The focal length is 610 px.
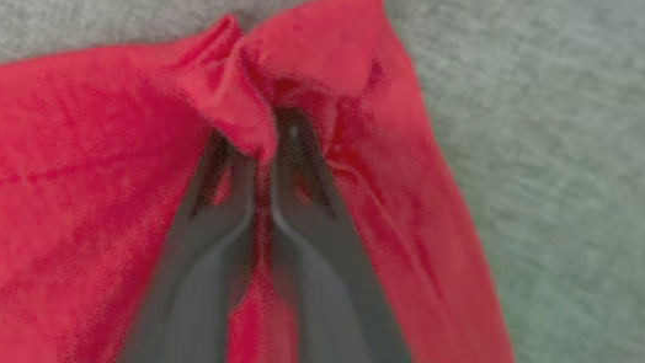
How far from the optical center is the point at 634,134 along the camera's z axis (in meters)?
0.093

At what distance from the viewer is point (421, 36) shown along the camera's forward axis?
3.29 inches

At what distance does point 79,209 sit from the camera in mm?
88

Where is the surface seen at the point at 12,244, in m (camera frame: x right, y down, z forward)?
(-0.046, 0.010, 0.087)

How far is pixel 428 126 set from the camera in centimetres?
8.8

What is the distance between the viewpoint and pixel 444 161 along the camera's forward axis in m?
0.090

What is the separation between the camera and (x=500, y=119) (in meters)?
0.089

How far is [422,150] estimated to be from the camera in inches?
3.52

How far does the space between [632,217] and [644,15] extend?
0.030 metres

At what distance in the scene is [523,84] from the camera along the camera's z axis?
88 mm

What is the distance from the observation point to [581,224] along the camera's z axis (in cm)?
9.6

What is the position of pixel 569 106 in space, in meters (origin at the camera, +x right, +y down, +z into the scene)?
(0.035, -0.011, 0.090)

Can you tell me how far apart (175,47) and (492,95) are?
1.78 inches

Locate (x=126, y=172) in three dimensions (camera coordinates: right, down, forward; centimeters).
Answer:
(-2.9, -0.1, 8.9)
